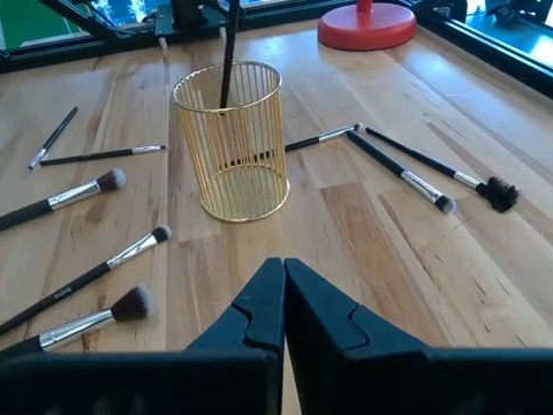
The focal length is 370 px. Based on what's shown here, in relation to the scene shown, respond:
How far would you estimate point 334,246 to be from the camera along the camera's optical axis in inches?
11.14

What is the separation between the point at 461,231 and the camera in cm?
28.6

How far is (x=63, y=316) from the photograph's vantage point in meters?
0.250

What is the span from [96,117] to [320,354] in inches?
19.67

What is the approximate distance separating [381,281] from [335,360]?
0.205 m

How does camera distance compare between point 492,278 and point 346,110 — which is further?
point 346,110

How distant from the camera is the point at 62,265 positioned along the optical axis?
0.936ft

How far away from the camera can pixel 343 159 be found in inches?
14.39

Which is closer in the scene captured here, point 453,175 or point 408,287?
point 408,287

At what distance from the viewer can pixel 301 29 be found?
0.678 meters

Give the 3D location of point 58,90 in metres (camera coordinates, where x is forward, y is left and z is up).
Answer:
(0.560, 0.341, 0.182)

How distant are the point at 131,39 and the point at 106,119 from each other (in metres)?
0.277

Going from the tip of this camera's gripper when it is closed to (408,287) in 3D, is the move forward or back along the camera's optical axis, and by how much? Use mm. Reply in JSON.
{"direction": "forward", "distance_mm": 142}

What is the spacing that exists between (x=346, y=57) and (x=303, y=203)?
332 millimetres

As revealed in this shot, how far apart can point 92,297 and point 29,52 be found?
0.623m

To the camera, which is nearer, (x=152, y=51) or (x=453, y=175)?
(x=453, y=175)

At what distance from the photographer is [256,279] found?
0.292 feet

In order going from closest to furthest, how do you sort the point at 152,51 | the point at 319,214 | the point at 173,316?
the point at 173,316
the point at 319,214
the point at 152,51

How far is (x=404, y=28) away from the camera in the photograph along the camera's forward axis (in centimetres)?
57.5

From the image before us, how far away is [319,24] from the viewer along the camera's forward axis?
24.28 inches

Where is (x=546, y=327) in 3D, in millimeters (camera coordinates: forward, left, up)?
(225, -156, -70)

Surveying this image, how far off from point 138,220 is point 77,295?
0.081 metres

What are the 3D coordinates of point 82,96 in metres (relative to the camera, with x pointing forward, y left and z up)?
(0.537, 0.288, 0.165)

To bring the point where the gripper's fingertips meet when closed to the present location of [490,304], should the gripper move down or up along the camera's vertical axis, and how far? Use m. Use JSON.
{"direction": "down", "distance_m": 0.041}

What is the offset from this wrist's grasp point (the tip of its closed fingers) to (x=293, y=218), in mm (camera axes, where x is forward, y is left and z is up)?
(199, -10, 10)

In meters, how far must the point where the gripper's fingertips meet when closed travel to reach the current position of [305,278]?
0.019

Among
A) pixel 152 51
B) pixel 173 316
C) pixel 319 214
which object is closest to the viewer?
pixel 173 316
